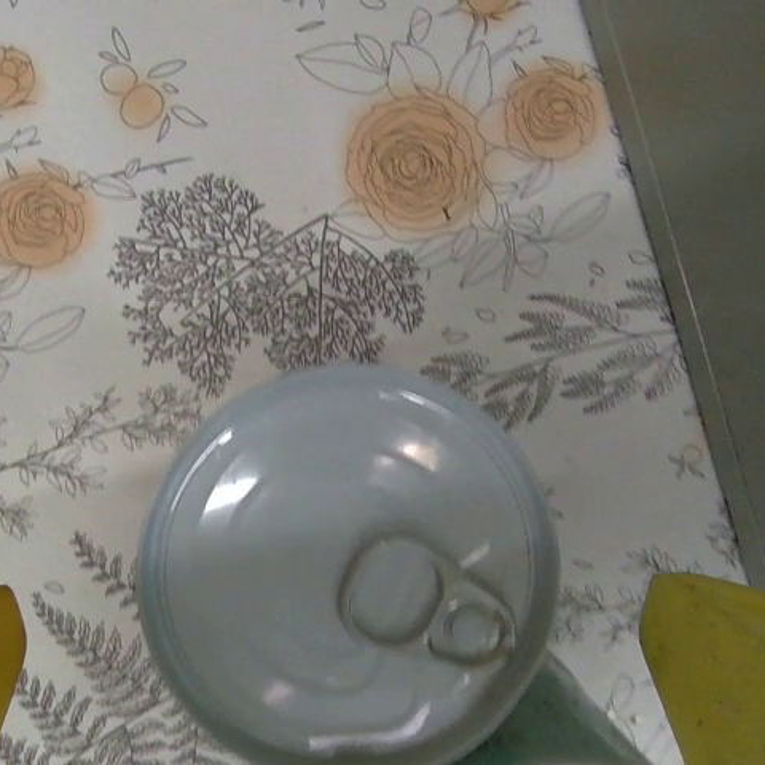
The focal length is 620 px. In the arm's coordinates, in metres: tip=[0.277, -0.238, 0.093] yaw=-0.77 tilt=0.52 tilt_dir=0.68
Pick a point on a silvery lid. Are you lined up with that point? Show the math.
Silvery lid: at (348, 566)
Going straight down, the gripper lands at: (324, 583)
Gap right in the picture ≈ 0.004 m
Gap up in the picture ≈ 0.003 m
Picture right, in the arm's axes = (cos(yaw), sin(yaw)) = (cos(-0.77), sin(-0.77)) = (0.718, -0.696)
Picture up, in the arm's axes = (-sin(yaw), cos(yaw)) = (0.696, 0.718)
Move = gap right * picture right + gap up * picture up = 0.004 * (0.718, -0.696) + 0.003 * (0.696, 0.718) = (0.005, -0.001) m
Target = tip + move = (0.277, -0.238) + (0.005, -0.001) = (0.282, -0.239) m
Distance to move = sqrt(0.005^2 + (-0.001)^2) = 0.005 m
Lined up (within 0.02 m)? 0.005 < 0.02, so yes
